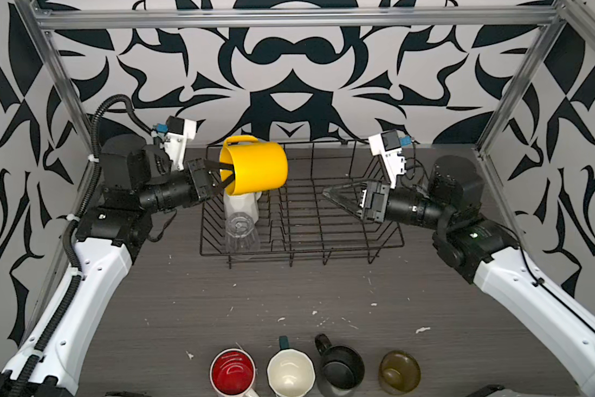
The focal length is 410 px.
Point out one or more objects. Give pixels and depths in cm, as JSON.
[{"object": "aluminium frame", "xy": [562, 11], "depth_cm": 91.8}, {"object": "red and white mug", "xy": [232, 370], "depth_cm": 81.5}, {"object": "cream mug green handle", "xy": [291, 374], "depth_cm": 81.0}, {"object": "black mug", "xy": [342, 367], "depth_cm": 83.0}, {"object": "olive green glass cup", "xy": [399, 370], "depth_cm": 82.2}]
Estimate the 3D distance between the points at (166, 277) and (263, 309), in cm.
24.7
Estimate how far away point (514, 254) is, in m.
0.537
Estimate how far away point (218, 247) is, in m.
0.972
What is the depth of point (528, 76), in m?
1.057
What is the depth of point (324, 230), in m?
1.026
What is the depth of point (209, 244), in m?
0.935
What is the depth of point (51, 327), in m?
0.434
